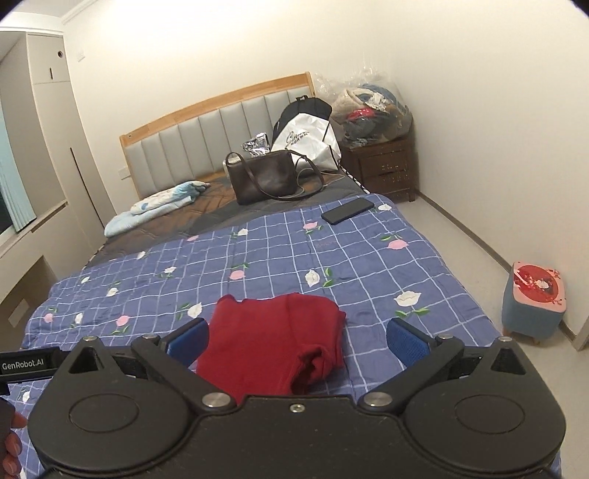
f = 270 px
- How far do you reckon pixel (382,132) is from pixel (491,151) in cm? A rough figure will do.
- About 83 cm.
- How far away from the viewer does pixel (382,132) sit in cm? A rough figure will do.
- About 170 cm.
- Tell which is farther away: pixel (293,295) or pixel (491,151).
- Pixel (491,151).
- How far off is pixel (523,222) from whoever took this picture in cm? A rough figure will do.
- About 96 cm.
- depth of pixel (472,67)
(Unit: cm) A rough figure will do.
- About 90 cm.
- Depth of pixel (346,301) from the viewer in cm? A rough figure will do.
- About 56 cm.
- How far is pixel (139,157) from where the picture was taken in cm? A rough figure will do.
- About 172 cm.
